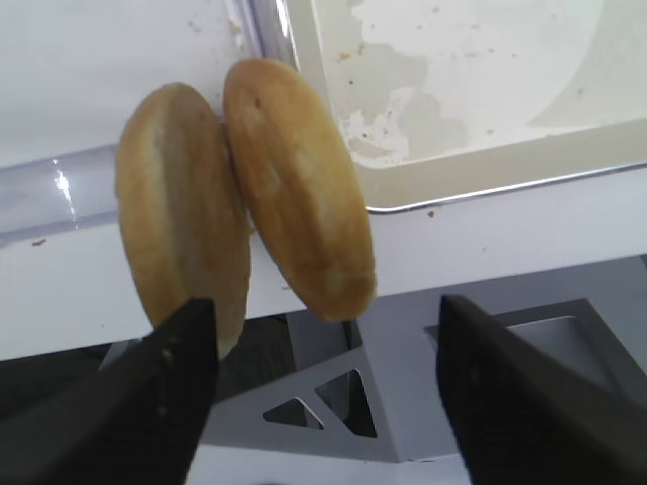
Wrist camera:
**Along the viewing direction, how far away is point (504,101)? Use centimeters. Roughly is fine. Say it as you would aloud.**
twenty-one centimetres

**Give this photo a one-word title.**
Bread

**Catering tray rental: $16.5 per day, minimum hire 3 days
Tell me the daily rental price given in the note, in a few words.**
$16.5 per day

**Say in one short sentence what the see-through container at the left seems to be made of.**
It seems to be made of clear plastic.

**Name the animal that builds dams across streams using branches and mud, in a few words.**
The beaver

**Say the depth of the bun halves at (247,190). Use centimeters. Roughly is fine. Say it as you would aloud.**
nineteen centimetres

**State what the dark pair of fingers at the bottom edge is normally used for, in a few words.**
Gripping and picking things up

